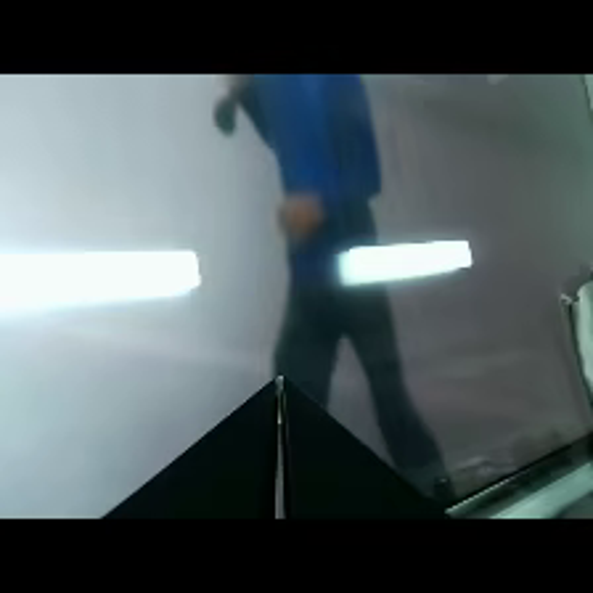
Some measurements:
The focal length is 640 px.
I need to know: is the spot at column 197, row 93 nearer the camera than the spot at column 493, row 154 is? yes
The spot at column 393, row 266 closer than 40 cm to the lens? no
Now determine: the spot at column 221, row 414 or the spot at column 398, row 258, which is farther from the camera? spot at column 398, row 258
